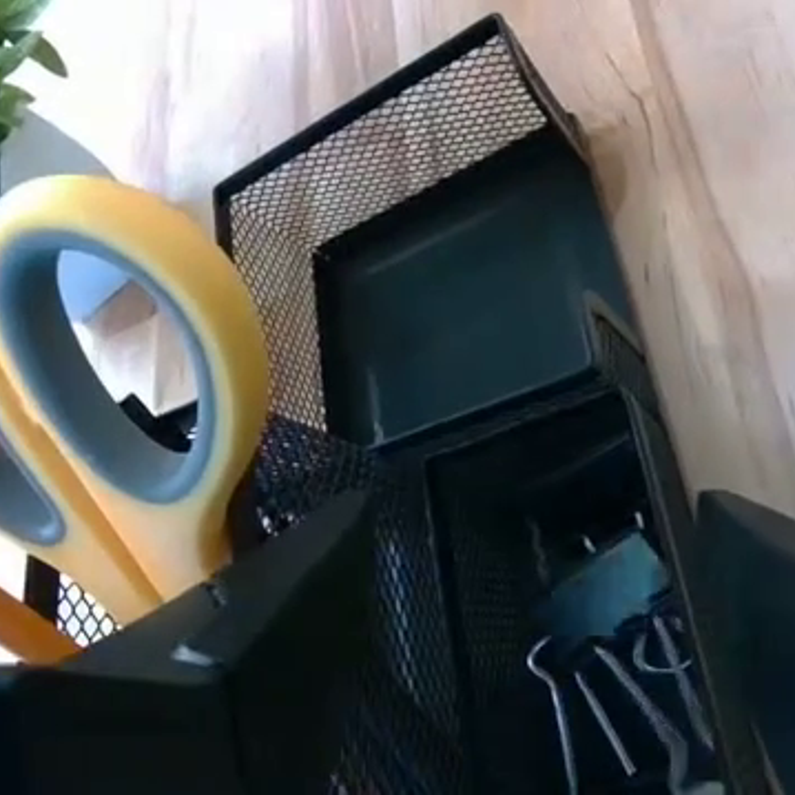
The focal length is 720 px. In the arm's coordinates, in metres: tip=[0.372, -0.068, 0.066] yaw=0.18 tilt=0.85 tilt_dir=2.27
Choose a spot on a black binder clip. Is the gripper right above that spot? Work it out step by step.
Black binder clip: pixel (603, 641)
Spot straight below the gripper: (687, 580)
Offset right in the picture ≈ -0.021 m
Offset up in the picture ≈ -0.014 m
Picture right, in the arm's axes = (cos(yaw), sin(yaw)) = (cos(0.18), sin(0.18)) = (0.984, 0.179)
Picture up, in the arm's axes = (-sin(yaw), cos(yaw)) = (-0.179, 0.984)
Move = offset right · picture right + offset up · picture up = -0.021 · (0.984, 0.179) + (-0.014) · (-0.179, 0.984) = (-0.018, -0.018) m
Goal = tip + move = (0.372, -0.068) + (-0.018, -0.018) = (0.354, -0.086) m
Distance to move = √((-0.018)² + (-0.018)²) = 0.025 m
Lined up (within 0.02 m)? 0.025 ≥ 0.02, so no
